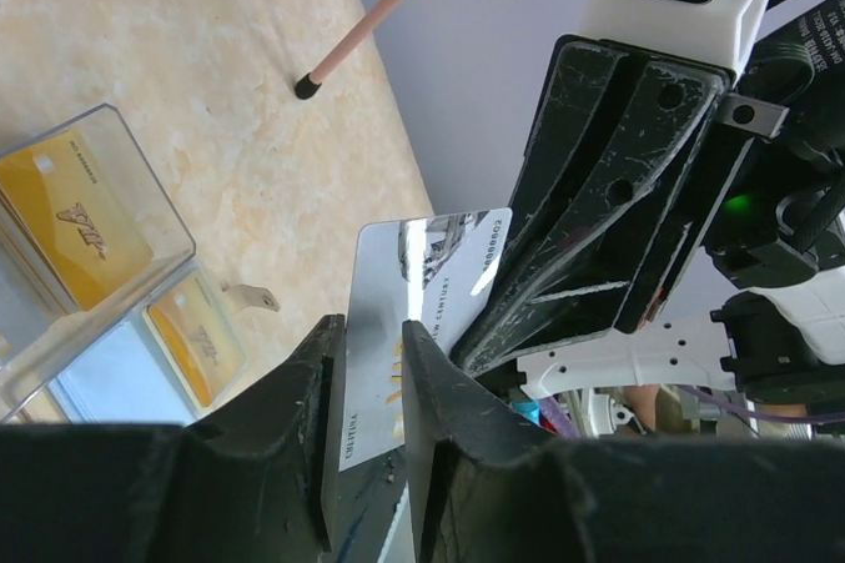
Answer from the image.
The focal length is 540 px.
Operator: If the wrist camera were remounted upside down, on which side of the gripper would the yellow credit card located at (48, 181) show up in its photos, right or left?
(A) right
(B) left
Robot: (A)
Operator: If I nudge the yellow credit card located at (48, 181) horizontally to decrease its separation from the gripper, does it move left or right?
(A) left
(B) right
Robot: (B)
